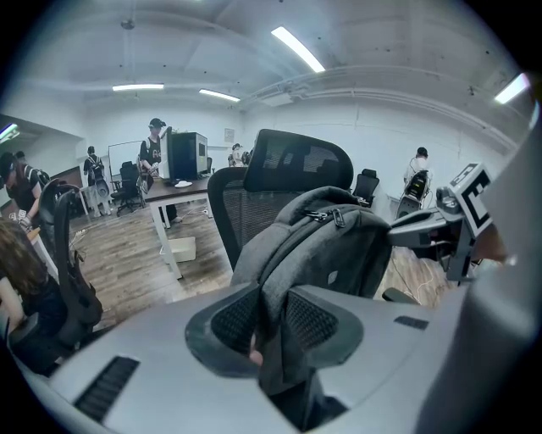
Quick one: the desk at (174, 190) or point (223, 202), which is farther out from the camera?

I'd go with the desk at (174, 190).

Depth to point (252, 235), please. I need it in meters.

About 0.343 meters from the camera.

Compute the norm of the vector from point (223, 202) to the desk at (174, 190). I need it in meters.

That's roughly 0.766 meters.

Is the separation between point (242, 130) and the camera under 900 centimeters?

yes

